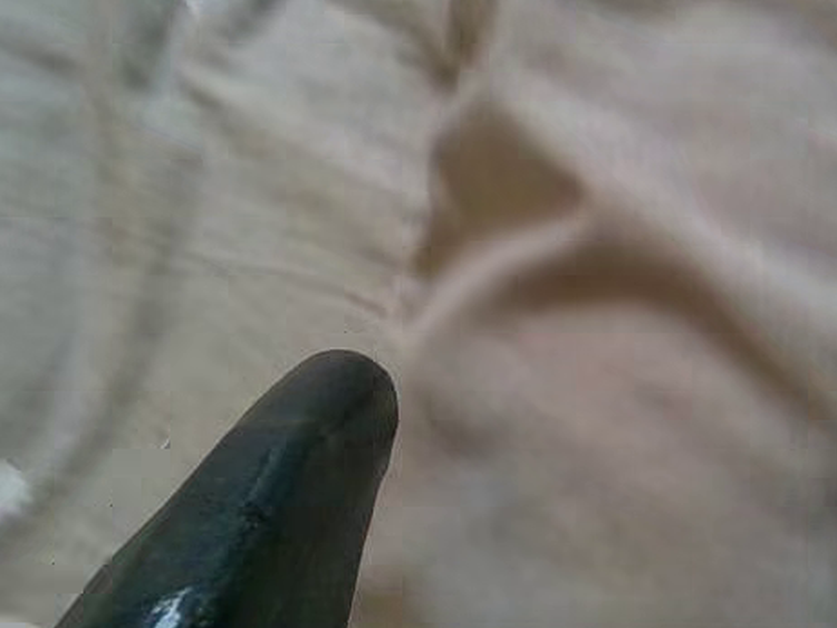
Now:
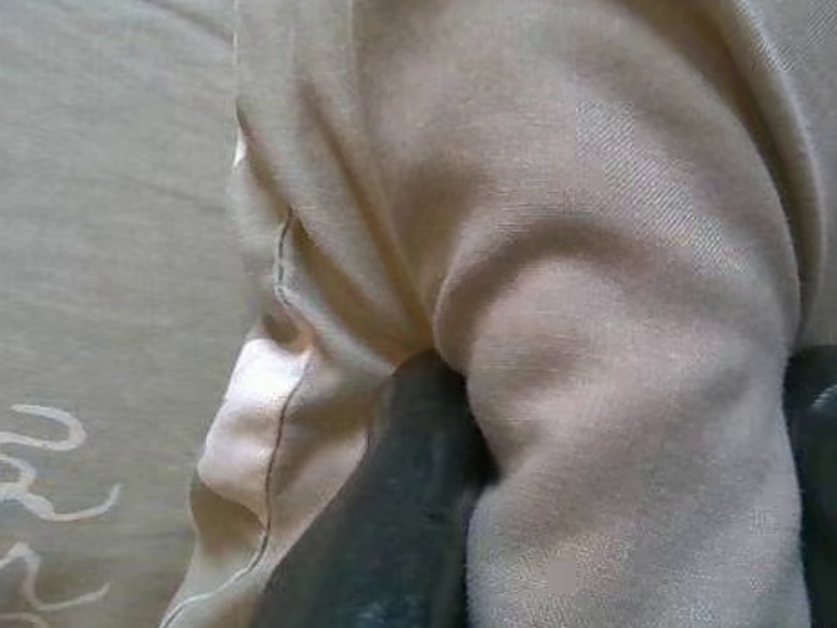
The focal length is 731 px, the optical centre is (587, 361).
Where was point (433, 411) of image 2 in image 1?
on the gripper
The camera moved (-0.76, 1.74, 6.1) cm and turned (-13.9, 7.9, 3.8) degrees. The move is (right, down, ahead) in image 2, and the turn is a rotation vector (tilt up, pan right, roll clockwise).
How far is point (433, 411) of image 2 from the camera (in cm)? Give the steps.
In image 1: it moves with the camera, so can't triangulate
Estimated depth ≈ 7.4 cm
